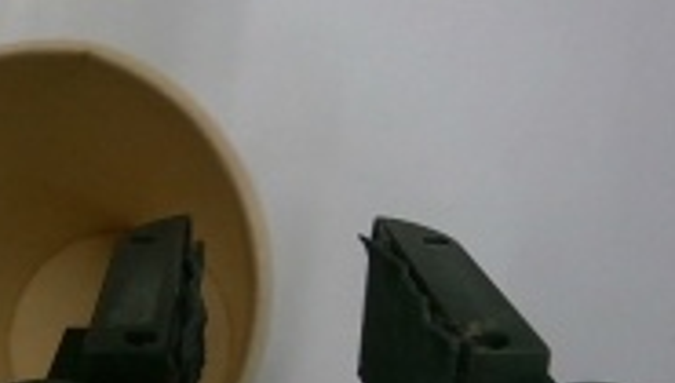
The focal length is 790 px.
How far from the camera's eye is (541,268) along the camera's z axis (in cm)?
19.4

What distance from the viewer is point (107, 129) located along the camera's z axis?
135 millimetres

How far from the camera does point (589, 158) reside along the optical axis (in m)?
0.202

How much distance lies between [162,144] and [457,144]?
90 mm

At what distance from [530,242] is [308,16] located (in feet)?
0.257

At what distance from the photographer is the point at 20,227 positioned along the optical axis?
0.529 ft

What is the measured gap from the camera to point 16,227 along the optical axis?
0.526 feet

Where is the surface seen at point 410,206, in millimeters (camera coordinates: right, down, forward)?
(17, 4, 196)

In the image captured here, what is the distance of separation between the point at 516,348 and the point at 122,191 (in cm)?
10.5

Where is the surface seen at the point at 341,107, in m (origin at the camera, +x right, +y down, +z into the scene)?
(0.000, -0.021, 0.202)

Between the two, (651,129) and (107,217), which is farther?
(651,129)

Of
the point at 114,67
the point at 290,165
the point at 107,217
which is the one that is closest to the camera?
the point at 114,67

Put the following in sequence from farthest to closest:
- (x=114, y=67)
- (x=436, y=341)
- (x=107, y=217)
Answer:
(x=107, y=217) → (x=114, y=67) → (x=436, y=341)

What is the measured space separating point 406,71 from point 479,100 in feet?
0.063

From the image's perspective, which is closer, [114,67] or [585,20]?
[114,67]

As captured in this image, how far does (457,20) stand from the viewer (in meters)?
0.210

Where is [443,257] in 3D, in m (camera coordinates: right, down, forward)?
(0.012, 0.008, 0.095)

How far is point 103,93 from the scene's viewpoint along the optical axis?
0.401 feet

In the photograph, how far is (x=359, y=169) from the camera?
0.198m

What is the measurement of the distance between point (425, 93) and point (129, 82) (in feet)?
0.335

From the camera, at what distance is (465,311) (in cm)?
8.2

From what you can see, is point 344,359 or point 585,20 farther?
point 585,20
